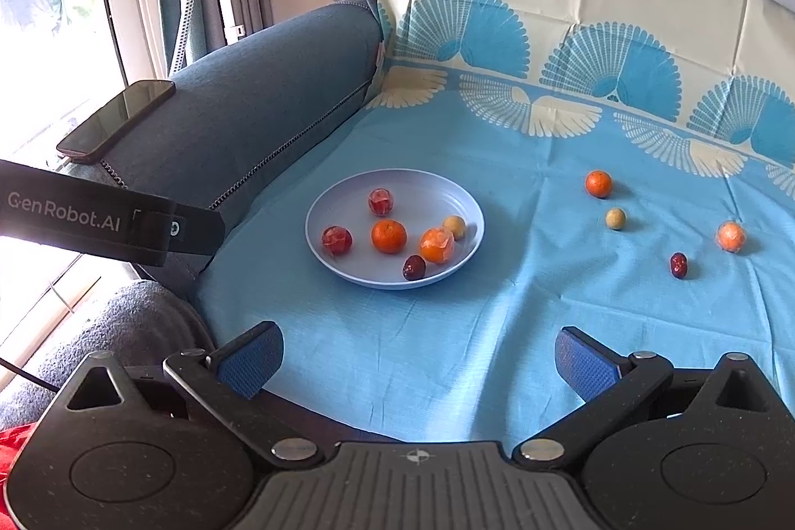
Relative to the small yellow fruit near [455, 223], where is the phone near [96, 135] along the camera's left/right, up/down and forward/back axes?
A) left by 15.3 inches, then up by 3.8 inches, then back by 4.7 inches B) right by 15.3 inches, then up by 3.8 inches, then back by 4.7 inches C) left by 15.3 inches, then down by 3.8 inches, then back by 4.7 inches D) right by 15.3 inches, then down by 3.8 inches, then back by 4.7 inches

A)

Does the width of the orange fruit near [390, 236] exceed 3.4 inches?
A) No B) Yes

A)

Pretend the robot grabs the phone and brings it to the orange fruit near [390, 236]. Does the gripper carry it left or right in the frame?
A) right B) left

A)

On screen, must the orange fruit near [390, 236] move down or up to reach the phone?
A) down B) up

B)

